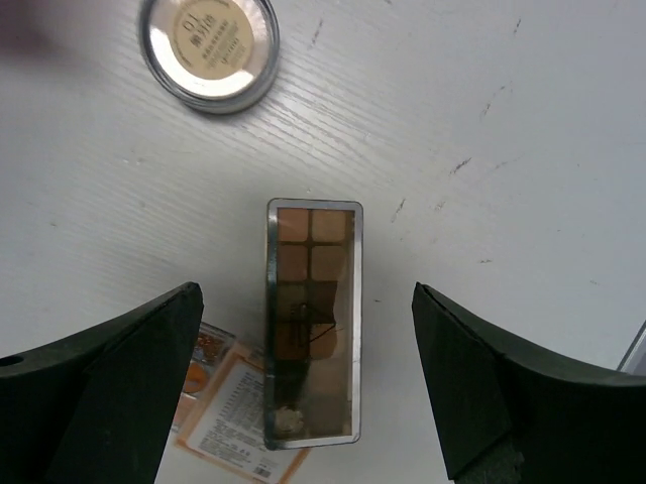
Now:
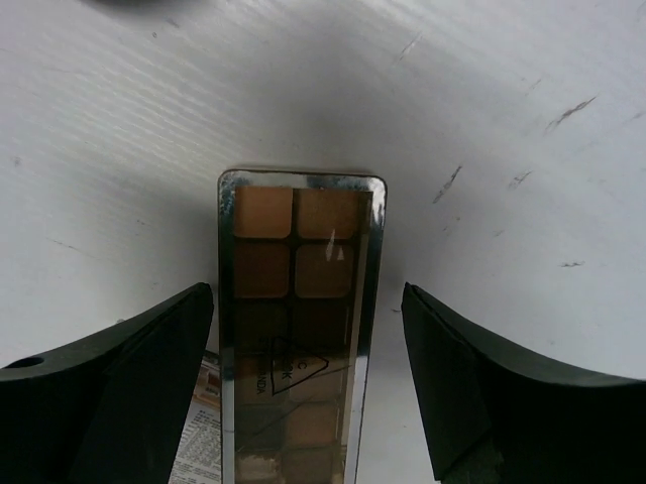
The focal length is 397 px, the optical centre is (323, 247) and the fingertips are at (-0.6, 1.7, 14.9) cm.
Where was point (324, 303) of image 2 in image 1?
[329, 284]
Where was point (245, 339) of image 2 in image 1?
[283, 307]
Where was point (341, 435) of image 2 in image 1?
[347, 389]
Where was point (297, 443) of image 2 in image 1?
[316, 394]
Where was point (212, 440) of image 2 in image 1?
[253, 401]
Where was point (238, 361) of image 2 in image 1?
[277, 325]
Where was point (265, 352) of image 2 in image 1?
[295, 315]
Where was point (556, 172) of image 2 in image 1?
[460, 201]
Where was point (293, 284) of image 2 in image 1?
[310, 272]
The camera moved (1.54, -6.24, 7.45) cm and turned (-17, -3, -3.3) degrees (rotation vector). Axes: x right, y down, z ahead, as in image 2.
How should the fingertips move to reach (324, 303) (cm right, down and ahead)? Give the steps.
In image 1: (329, 284)
Lens distortion: small
With the camera's turn undone = (329, 284) rotated by (17, 3, 3.3) degrees = (352, 166)
Parallax in y = 166 − 303 = -137 px
Pixels from centre = 166 − 247 = -81 px
Depth = (focal length × move down − pixels from centre × move ahead) / parallax = (397 × (-6.24) − (-81) × 7.45) / (-137) = (-2477.28 − (-603.45)) / (-137) = -1873.83 / (-137) = 13.7 cm
Right of the camera = (x − centre x) × depth / focal length = (324 − 323) × 13.7 / 397 = 0.0 cm
Down from the camera = (y − centre y) × depth / focal length = (303 − 247) × 13.7 / 397 = 1.9 cm
From the fingertips = (right, down, depth) − fingertips = (0.0, 1.9, 13.7) − (-0.6, 1.7, 14.9) = (0.6, 0.2, -1.2) cm
Between the fingers? yes
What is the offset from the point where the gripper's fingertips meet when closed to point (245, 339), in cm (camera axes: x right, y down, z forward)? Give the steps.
In image 1: (283, 307)
Lens distortion: small
With the camera's turn undone = (283, 307) rotated by (17, 3, 3.3) degrees = (304, 187)
Parallax in y = 187 − 339 = -152 px
Pixels from centre = 187 − 247 = -60 px
Depth = (focal length × move down − pixels from centre × move ahead) / parallax = (397 × (-6.24) − (-60) × 7.45) / (-152) = (-2477.28 − (-447)) / (-152) = -2030.28 / (-152) = 13.4 cm
Right of the camera = (x − centre x) × depth / focal length = (245 − 323) × 13.4 / 397 = -2.6 cm
Down from the camera = (y − centre y) × depth / focal length = (339 − 247) × 13.4 / 397 = 3.1 cm
From the fingertips = (right, down, depth) − fingertips = (-2.6, 3.1, 13.4) − (-0.6, 1.7, 14.9) = (-2.0, 1.4, -1.5) cm
Between the fingers? yes
